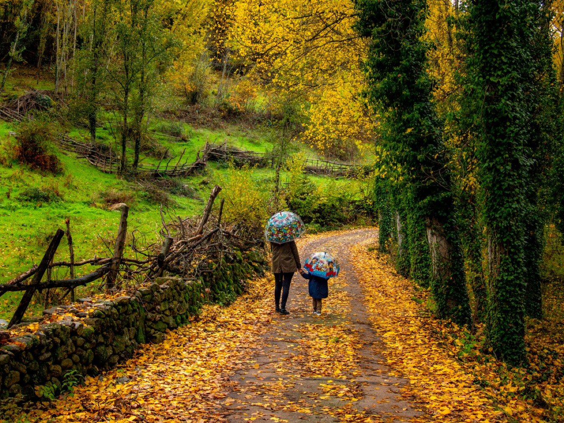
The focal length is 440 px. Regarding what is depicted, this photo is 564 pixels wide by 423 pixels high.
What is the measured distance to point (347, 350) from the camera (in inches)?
304

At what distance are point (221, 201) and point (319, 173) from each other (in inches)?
1295

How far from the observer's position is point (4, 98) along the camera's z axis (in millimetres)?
33398

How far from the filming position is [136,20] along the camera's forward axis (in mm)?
29102

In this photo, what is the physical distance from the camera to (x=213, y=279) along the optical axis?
11.3 metres

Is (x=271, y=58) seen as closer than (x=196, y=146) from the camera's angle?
Yes

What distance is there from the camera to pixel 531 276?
14.6 m

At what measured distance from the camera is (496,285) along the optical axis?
28.5 feet

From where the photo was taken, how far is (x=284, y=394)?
5570 millimetres

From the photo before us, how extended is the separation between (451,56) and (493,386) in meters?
11.1

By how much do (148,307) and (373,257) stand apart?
1756 centimetres

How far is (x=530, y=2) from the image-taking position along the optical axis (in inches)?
378

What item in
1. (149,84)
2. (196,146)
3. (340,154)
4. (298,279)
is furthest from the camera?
(340,154)

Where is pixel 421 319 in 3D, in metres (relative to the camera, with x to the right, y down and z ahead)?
(3.42, 2.65, 11.02)

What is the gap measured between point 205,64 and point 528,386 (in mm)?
46520

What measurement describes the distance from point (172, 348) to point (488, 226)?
21.0 ft

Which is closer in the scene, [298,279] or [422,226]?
[422,226]

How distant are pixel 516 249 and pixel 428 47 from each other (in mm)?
5130

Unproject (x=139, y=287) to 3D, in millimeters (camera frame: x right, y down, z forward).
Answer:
(-2617, 1395, 7919)

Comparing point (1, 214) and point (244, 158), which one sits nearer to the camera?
point (1, 214)

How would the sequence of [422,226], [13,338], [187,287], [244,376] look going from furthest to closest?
[422,226] → [187,287] → [244,376] → [13,338]

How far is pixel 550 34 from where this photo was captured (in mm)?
13162

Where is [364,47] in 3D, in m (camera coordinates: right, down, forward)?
(2.81, -5.61, 15.24)
